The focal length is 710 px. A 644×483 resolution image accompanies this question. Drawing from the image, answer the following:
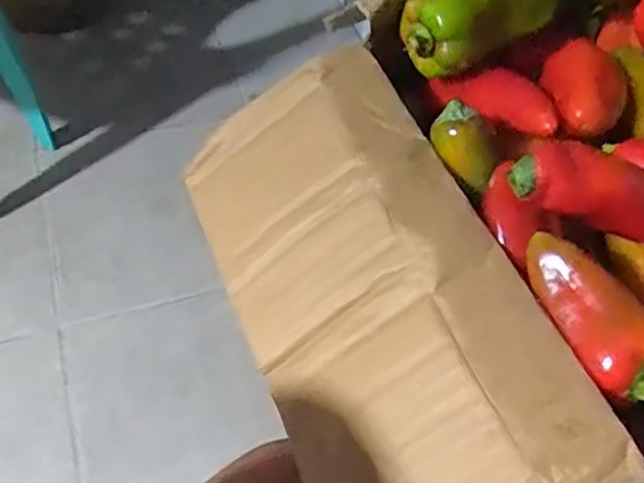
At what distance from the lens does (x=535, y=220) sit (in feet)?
0.96

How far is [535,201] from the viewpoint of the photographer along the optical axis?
0.29m

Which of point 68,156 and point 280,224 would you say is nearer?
point 280,224

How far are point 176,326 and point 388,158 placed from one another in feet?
2.81

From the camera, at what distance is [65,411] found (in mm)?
1050

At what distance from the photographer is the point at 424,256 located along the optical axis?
29.6 cm

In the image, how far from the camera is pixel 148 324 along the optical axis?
1133 millimetres

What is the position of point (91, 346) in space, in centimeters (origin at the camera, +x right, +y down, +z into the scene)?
(-35.1, 16.0, 110.7)

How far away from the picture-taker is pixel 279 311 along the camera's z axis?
328 mm

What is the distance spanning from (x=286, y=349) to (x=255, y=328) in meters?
0.02

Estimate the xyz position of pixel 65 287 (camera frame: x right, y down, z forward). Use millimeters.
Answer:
(-403, 72, 1141)

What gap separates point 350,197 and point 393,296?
2.07 inches

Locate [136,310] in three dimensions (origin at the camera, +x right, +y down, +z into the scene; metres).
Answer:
(-0.294, 0.109, 1.144)

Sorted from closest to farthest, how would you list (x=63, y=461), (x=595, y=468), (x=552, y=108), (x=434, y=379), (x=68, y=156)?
(x=595, y=468)
(x=434, y=379)
(x=552, y=108)
(x=63, y=461)
(x=68, y=156)

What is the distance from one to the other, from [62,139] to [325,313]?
1180 millimetres

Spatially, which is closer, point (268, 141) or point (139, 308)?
point (268, 141)

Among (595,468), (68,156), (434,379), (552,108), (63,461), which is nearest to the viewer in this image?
(595,468)

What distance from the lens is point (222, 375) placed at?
1066 mm

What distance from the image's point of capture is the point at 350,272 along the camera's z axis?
0.31m

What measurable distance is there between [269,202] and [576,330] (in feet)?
0.51

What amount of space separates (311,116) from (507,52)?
12.5 cm

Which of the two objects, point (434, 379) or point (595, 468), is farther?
point (434, 379)

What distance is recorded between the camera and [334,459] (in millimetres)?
290
